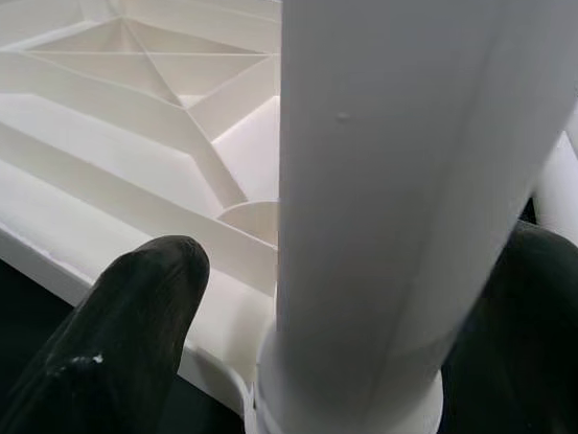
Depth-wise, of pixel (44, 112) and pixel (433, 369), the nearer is pixel (433, 369).
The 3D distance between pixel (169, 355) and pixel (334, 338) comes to 0.029 metres.
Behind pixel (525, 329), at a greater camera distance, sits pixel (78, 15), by 0.290 metres.
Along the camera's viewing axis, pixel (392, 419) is 0.081 metres out.
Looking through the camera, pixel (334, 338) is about 0.067 metres away.
